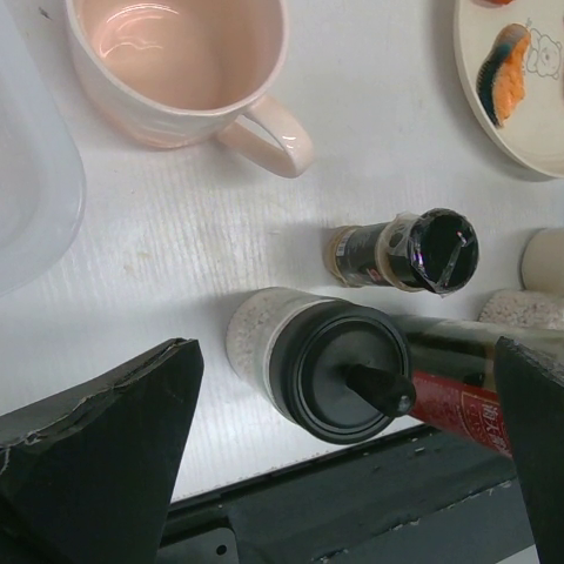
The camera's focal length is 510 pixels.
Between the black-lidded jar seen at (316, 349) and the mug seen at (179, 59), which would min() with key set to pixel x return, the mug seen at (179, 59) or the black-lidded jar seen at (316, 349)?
the mug
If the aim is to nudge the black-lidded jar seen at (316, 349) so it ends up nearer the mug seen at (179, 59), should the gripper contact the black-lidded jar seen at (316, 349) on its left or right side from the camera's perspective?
right
